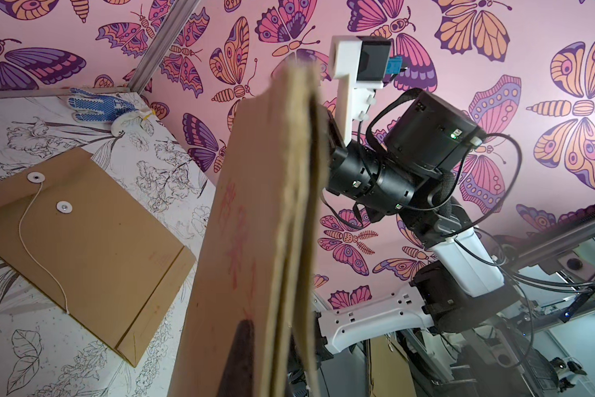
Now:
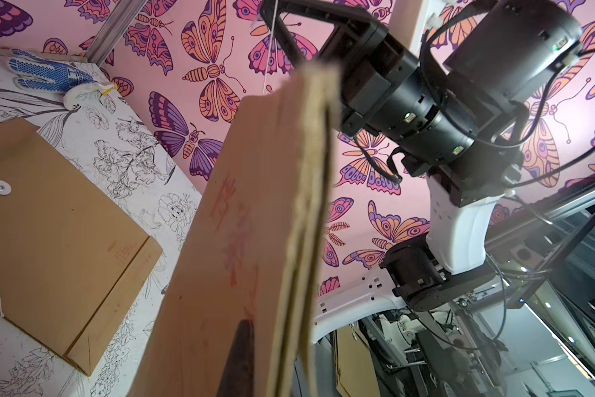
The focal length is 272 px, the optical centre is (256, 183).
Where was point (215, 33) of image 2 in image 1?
[239, 57]
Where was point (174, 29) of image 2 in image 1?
[203, 56]
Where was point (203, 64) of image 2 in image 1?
[229, 85]
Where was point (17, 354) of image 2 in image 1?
[79, 345]
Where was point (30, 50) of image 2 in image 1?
[84, 87]
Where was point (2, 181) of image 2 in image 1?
[65, 202]
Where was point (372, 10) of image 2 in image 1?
[389, 22]
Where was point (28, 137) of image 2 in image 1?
[84, 163]
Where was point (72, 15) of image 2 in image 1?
[117, 54]
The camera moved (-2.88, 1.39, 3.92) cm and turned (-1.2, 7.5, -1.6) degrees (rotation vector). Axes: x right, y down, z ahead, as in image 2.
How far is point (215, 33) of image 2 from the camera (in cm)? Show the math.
Same point in image 1: (239, 57)
Lens distortion: small, but non-square pixels can throw off triangulation
Depth by eye ≈ 68.9 cm
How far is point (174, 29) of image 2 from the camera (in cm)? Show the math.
Same point in image 1: (203, 56)
Lens distortion: small, but non-square pixels can throw off triangulation
Depth by eye ≈ 71.0 cm
